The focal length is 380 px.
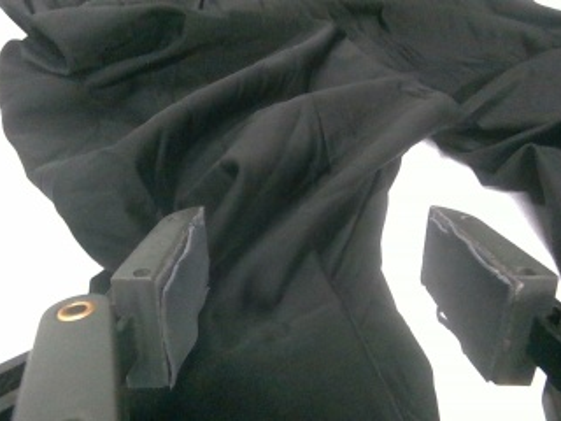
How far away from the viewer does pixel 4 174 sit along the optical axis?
0.137 m

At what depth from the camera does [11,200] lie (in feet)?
0.432

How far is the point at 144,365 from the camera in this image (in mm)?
70

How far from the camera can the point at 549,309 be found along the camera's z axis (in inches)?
2.60
